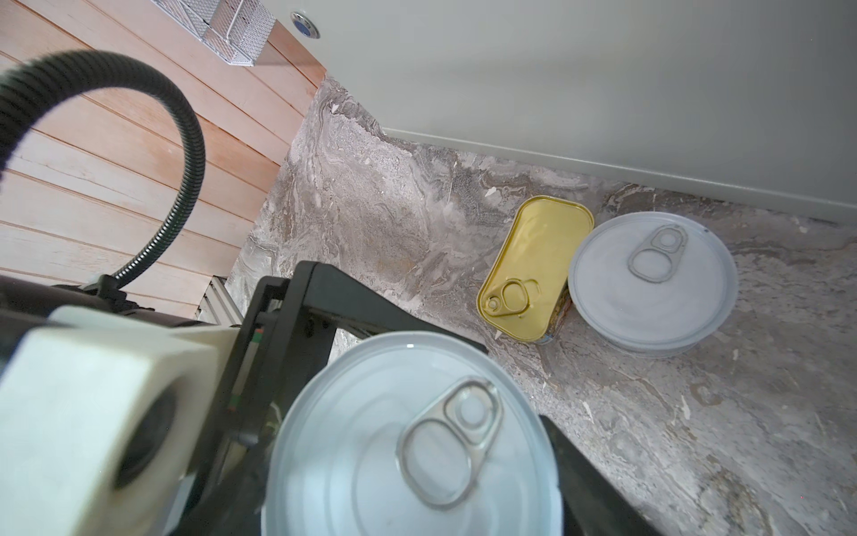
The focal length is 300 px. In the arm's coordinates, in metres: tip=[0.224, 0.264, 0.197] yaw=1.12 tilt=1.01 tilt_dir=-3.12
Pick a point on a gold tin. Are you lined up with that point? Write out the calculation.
Gold tin: at (522, 302)
Spot straight below the gripper: (404, 433)
Gap right in the image ≈ 0.008 m
Gap up in the image ≈ 0.067 m
Image right, in the arm's axes = (cos(yaw), sin(yaw)) = (cos(1.12), sin(1.12)) = (0.436, 0.900)
Image up, in the arm's axes = (-sin(yaw), cos(yaw)) = (-0.900, 0.436)
Move = gap right × image right + gap up × image up = 0.008 × (0.436, 0.900) + 0.067 × (-0.900, 0.436) = (-0.057, 0.036) m
Goal = tip + move = (0.224, 0.264) + (-0.057, 0.036) = (0.167, 0.300) m
Length of the move = √((-0.057)² + 0.036²) = 0.067 m
Lined up (within 0.02 m)? 0.067 ≥ 0.02, so no
